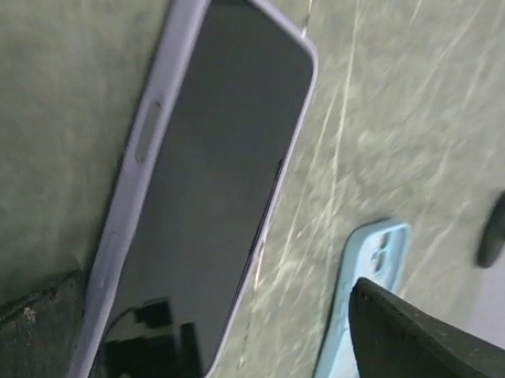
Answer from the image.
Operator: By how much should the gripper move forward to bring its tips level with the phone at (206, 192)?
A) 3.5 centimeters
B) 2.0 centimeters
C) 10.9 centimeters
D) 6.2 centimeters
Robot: A
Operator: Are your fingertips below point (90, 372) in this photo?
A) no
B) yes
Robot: A
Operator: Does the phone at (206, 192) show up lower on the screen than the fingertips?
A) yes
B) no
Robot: B
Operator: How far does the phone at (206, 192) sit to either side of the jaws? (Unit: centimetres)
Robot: left 0.3 centimeters
